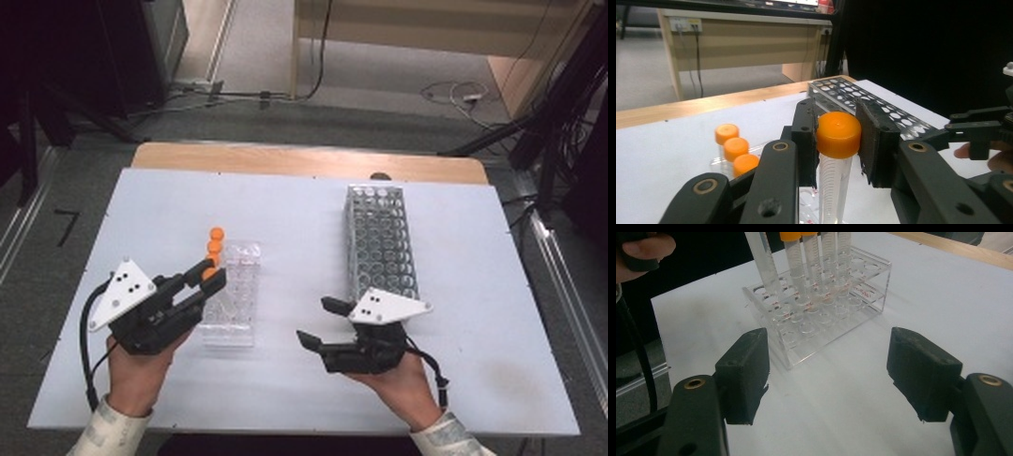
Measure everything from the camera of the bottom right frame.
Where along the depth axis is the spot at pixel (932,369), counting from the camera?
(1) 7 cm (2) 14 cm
1

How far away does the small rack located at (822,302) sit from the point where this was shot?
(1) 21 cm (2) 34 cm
1

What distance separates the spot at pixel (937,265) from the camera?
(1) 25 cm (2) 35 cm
2

